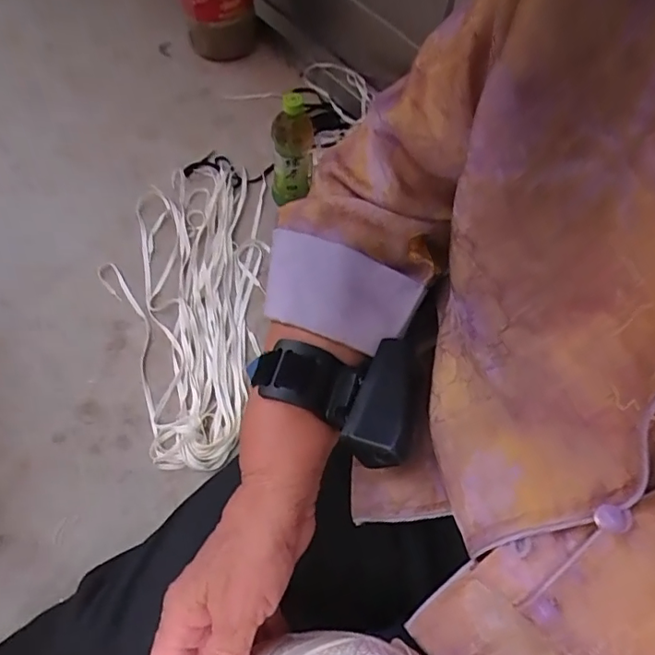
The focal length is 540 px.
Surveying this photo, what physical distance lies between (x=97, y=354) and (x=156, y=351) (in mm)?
89

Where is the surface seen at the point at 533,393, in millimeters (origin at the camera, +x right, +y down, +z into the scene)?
(92, 29, 239)

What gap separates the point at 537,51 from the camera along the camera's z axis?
0.641 ft

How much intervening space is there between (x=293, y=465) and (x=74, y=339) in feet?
2.229

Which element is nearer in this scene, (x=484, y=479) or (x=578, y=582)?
(x=578, y=582)

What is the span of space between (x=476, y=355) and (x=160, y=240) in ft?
2.658

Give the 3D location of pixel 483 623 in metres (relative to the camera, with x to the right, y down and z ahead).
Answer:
(0.086, 0.163, 0.297)

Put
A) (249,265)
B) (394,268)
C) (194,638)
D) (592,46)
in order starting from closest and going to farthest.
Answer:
(592,46) → (194,638) → (394,268) → (249,265)

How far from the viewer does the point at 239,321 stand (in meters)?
0.895

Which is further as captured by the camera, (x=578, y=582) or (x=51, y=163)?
(x=51, y=163)

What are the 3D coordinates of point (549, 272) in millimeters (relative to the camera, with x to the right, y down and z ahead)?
(93, -23, 227)

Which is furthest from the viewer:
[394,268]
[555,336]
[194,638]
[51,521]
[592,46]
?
[51,521]

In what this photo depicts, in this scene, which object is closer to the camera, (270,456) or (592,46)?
(592,46)

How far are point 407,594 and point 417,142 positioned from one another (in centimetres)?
31.7

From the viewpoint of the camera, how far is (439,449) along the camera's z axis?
0.285 metres

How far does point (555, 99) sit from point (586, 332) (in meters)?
0.092

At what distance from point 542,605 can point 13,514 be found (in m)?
0.715

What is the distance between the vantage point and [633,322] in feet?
0.680

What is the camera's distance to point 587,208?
21.2 cm

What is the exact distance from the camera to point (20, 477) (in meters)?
0.735

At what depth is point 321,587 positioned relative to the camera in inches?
15.33

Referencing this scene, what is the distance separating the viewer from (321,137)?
107.3 centimetres

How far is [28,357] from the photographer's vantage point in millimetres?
814
